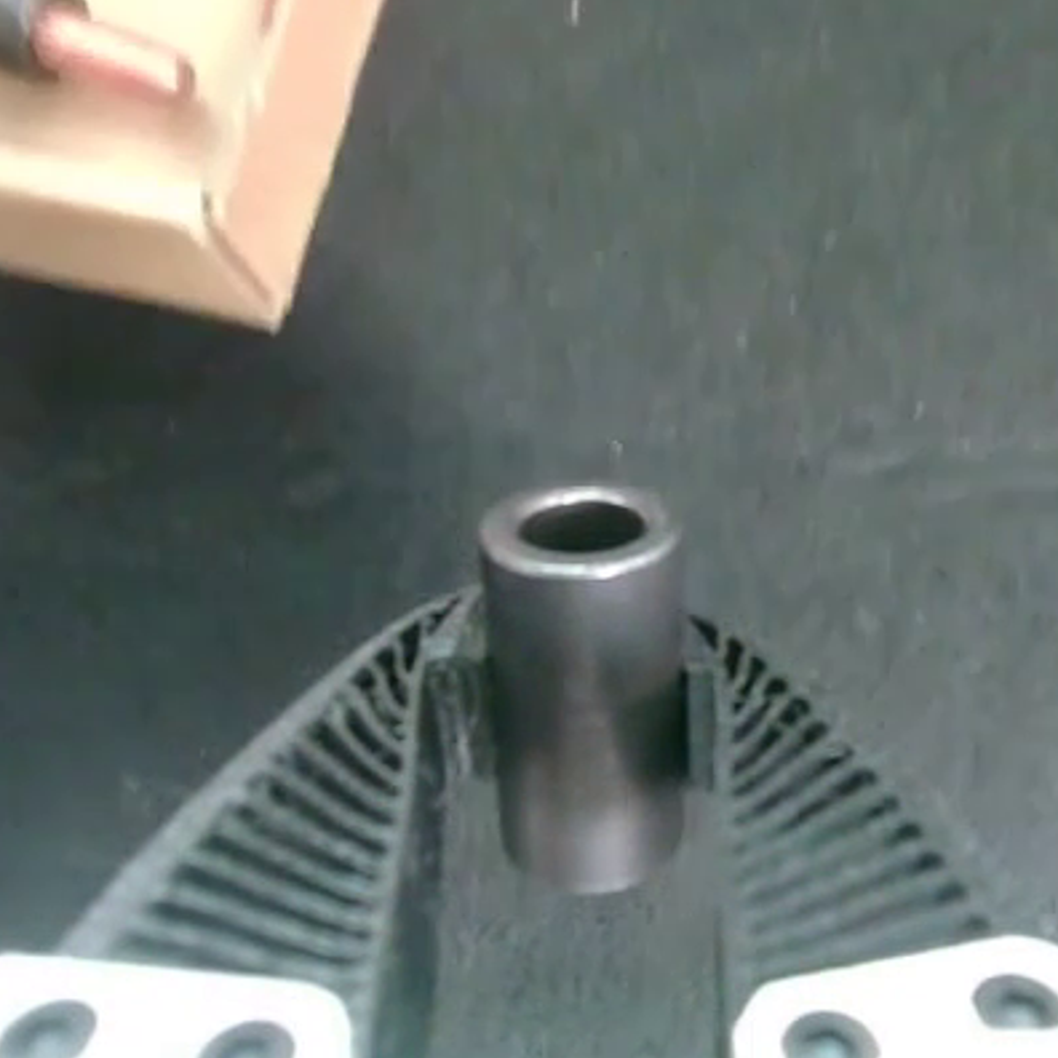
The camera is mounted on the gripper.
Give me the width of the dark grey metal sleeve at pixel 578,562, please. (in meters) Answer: 0.018 meters
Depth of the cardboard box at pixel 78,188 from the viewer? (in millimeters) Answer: 163 millimeters
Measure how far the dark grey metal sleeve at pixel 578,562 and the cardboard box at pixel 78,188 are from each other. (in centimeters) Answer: 10.1 centimeters
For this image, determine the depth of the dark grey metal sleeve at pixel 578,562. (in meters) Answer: 0.106 meters
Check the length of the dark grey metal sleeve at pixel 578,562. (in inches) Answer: 1.6 inches
